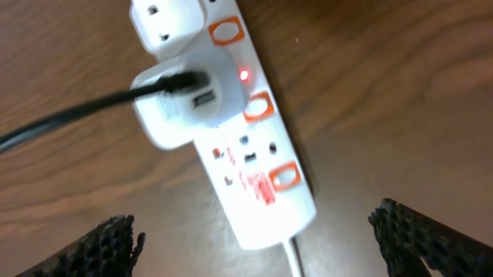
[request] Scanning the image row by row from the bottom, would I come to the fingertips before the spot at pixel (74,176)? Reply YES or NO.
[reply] YES.
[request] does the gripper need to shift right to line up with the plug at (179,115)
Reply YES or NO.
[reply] NO
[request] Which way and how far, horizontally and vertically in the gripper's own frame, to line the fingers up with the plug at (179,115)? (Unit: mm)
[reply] Left: 38 millimetres, up: 23 millimetres.
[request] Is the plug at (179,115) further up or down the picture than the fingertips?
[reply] Up.
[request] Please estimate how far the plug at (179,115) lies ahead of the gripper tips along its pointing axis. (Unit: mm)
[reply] Approx. 64 millimetres.
